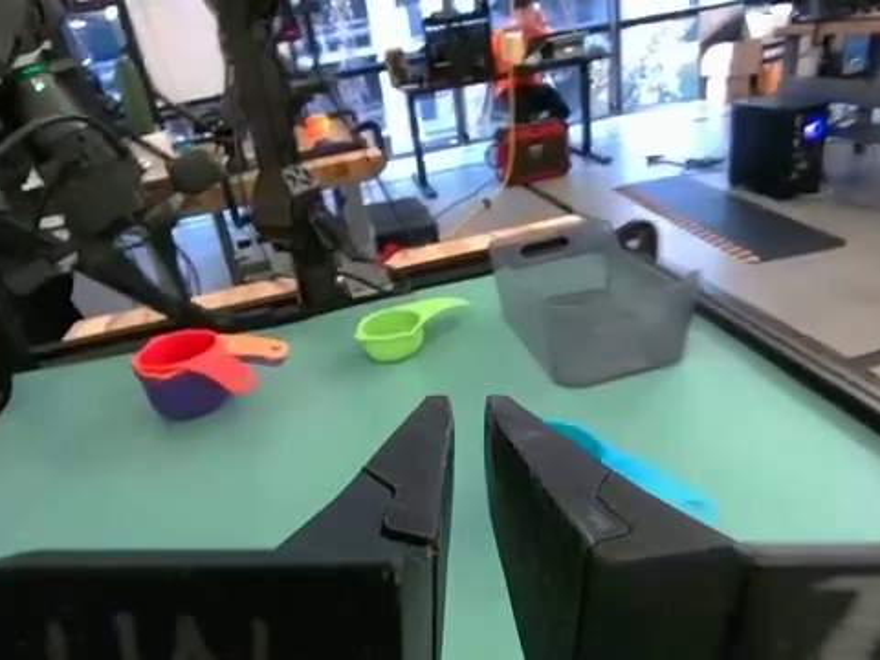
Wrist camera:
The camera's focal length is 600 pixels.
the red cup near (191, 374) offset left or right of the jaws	7.6 in left
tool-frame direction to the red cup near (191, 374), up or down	down
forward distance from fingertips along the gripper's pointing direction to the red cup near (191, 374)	12.9 in
